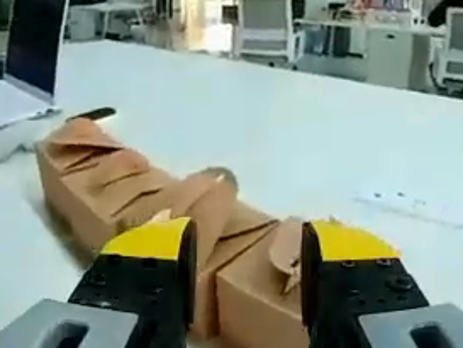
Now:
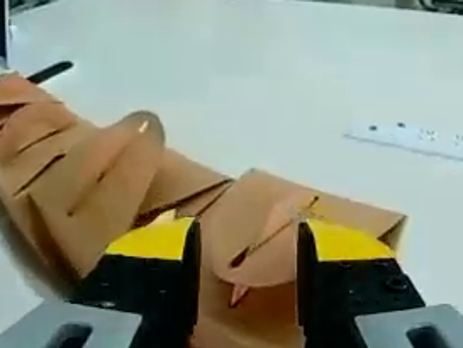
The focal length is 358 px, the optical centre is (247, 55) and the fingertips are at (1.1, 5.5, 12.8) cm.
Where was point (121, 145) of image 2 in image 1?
[202, 190]
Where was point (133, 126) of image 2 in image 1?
[210, 177]
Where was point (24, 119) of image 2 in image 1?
[115, 161]
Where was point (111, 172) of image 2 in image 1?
[194, 209]
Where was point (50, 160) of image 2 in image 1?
[135, 195]
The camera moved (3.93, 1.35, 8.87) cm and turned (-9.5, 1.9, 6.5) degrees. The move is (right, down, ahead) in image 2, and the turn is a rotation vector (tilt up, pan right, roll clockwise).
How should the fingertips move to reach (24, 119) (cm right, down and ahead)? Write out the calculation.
In image 1: (115, 161)
Lens distortion: too large to triangulate
Depth by eye: about 22.6 cm
Right of the camera: about -16.6 cm
Down from the camera: about 4.8 cm
From the fingertips = (right, down, depth) - fingertips = (-16.6, 4.8, 22.6) - (1.1, 5.5, 12.8) = (-17.7, -0.7, 9.8) cm
Between the fingers? no
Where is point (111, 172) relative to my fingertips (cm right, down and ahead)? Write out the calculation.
In image 1: (194, 209)
Lens distortion: too large to triangulate
Depth by eye: about 17.4 cm
Right of the camera: about -7.3 cm
Down from the camera: about 6.3 cm
From the fingertips = (right, down, depth) - fingertips = (-7.3, 6.3, 17.4) - (1.1, 5.5, 12.8) = (-8.4, 0.8, 4.6) cm
Between the fingers? no
